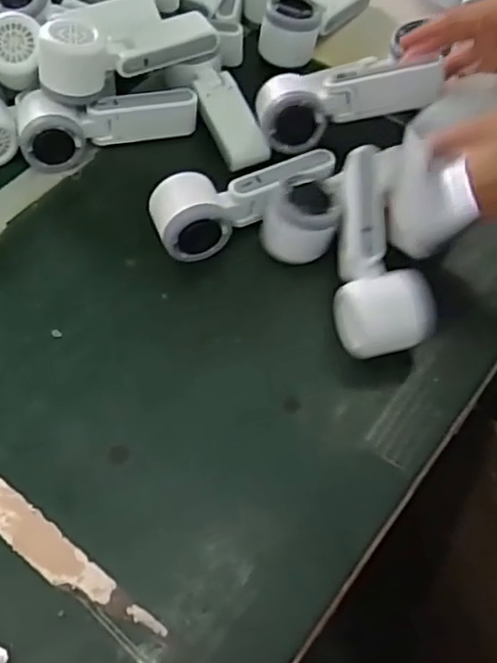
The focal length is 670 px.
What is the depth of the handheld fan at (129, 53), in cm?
61.4
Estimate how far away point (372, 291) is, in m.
0.492
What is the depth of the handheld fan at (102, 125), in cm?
63.5
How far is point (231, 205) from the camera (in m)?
0.544
